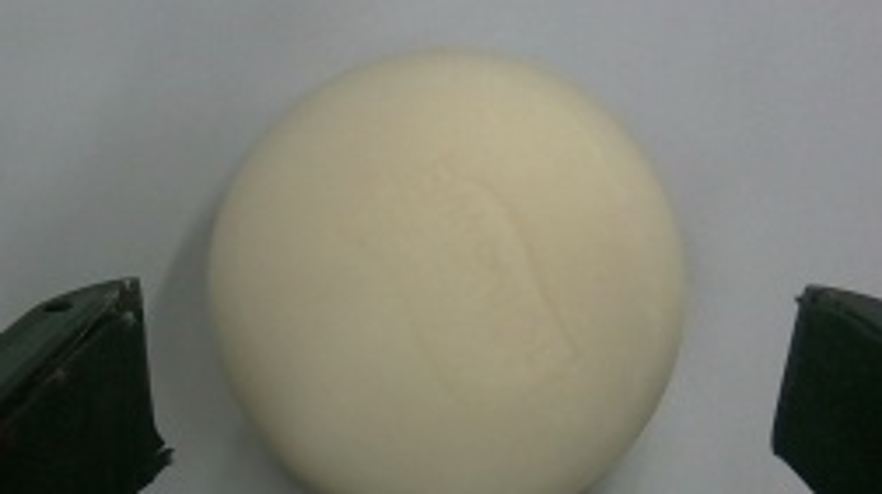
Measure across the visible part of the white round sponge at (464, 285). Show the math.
Actual span: about 6.1 cm
Endpoints: (229, 364), (671, 216)
Span in the image = sqrt((671 - 229)^2 + (364 - 216)^2) = 466 px
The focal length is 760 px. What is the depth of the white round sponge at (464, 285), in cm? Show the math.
Distance = focal length * actual span / span in the image = 760 * 6.1 / 466 = 9.9 cm
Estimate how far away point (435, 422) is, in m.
0.096
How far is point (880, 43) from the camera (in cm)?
13.8
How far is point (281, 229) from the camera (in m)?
0.098
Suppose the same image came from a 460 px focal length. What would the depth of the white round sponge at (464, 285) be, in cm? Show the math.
Distance = focal length * actual span / span in the image = 460 * 6.1 / 466 = 6.0 cm
